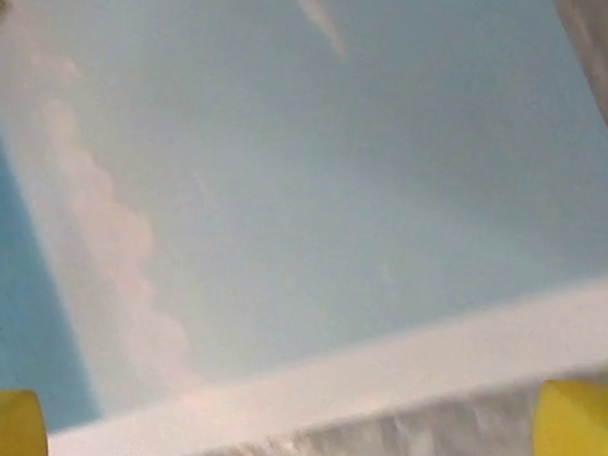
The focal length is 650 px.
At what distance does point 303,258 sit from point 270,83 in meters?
0.043

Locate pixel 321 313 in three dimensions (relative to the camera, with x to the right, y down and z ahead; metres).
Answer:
(0.004, 0.020, 0.160)

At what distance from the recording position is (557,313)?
14.3 centimetres

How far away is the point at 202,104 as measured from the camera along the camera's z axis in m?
0.162

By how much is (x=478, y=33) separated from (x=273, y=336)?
3.43 inches

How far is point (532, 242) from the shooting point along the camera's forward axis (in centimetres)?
14.2

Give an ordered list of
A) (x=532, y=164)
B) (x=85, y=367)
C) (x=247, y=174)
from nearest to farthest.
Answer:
1. (x=532, y=164)
2. (x=247, y=174)
3. (x=85, y=367)

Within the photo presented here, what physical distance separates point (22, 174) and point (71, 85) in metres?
0.031

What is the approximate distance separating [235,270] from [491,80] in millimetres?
77

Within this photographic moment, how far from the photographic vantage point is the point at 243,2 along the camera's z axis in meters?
0.154

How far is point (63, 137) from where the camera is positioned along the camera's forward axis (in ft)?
0.579

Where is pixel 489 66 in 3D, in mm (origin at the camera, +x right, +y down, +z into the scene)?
(40, -35, 139)

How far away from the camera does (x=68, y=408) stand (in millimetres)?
190

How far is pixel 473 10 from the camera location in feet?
0.453

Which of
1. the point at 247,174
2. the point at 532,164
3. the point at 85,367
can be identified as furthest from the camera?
the point at 85,367

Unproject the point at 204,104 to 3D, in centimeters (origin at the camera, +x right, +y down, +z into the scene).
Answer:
(-2.5, -3.1, 16.1)

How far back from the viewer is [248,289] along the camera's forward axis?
0.165 m

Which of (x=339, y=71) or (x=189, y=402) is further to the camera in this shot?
(x=189, y=402)

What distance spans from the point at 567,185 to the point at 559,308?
0.026m

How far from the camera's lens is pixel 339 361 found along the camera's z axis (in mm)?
160

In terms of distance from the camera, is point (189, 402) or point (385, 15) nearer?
point (385, 15)

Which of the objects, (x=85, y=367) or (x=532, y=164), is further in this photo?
(x=85, y=367)
